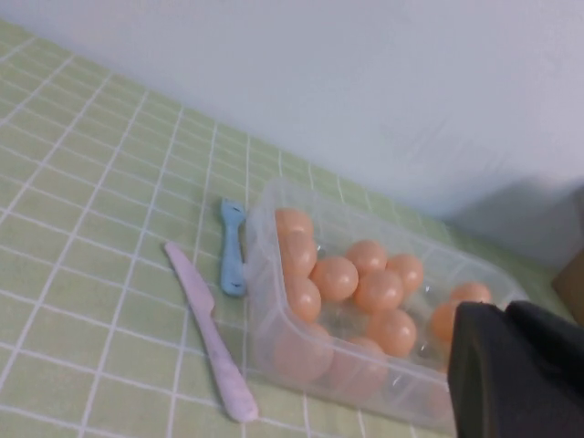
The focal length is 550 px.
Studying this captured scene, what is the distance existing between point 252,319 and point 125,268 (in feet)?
0.332

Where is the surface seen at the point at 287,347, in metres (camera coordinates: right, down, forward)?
(0.001, 0.079, 0.361)

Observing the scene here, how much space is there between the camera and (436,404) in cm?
40.9

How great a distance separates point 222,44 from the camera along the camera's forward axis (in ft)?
2.228

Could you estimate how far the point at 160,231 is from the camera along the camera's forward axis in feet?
1.546

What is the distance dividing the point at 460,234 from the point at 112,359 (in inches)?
25.30

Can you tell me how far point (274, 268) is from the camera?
15.33 inches

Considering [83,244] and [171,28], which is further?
[171,28]

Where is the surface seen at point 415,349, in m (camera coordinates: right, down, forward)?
(0.118, 0.112, 0.505)

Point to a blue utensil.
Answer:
[230, 247]

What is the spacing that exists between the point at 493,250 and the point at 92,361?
2.293 feet

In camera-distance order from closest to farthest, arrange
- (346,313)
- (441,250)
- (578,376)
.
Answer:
(578,376) → (346,313) → (441,250)

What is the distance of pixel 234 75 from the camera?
0.702 meters

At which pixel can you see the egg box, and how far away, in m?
(275, 321), 0.363 m

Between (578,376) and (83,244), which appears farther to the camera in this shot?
(83,244)

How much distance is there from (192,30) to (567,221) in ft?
2.015

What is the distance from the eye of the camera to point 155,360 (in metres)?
0.355

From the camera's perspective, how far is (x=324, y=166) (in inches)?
30.75

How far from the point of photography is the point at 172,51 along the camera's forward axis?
26.94 inches
